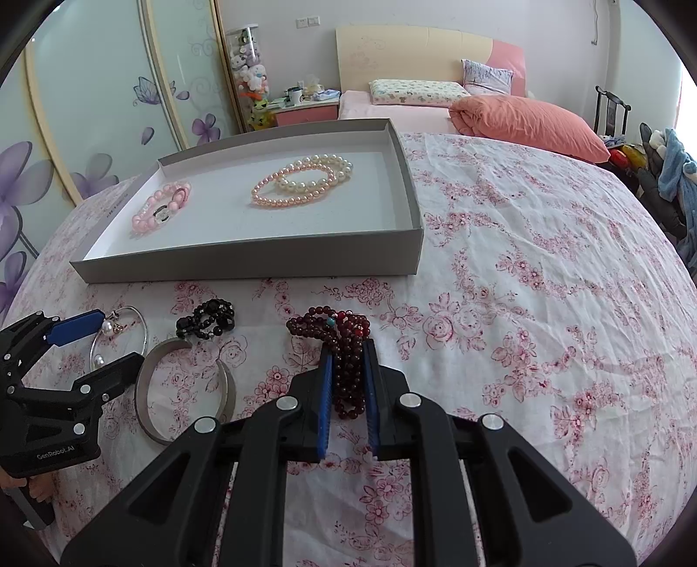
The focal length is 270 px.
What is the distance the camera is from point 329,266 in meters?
0.15

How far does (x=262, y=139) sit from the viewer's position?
28.2cm

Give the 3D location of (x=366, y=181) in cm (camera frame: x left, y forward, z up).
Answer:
(-1.6, 22.8, 9.1)

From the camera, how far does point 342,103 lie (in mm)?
1482

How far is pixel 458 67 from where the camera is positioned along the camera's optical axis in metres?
1.40

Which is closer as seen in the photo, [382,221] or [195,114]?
[382,221]

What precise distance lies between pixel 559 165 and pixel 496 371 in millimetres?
338

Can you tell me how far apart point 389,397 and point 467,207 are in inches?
6.99

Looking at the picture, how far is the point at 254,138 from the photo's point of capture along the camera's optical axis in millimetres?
281

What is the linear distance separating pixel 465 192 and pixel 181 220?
0.883 ft

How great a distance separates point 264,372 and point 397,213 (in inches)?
5.55

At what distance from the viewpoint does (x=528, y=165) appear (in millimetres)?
252

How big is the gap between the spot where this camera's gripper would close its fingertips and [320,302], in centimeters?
3.8

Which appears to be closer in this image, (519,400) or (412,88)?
(519,400)

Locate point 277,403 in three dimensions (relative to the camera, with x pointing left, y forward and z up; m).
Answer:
(0.021, 0.072, -0.036)

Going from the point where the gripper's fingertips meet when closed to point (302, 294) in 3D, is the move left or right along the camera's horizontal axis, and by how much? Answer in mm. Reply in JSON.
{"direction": "left", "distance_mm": 28}

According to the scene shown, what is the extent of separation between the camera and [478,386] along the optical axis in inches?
4.39

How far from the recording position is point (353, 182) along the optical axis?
8.97 inches

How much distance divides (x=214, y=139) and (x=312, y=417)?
205.5cm

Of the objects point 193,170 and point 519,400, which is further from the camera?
point 193,170

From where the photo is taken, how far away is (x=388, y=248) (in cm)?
13.9

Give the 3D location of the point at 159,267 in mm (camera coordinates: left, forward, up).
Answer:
(135, 157, 11)

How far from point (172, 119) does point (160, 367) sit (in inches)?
64.26

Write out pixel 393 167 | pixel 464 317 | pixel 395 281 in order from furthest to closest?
pixel 393 167, pixel 395 281, pixel 464 317

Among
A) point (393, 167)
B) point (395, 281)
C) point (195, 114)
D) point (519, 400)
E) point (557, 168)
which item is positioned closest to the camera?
point (519, 400)

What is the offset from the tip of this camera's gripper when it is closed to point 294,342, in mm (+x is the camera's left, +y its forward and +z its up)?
(29, 7, 6)

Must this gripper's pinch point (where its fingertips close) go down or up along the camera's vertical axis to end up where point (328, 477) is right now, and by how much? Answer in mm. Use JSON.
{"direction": "down", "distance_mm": 46}
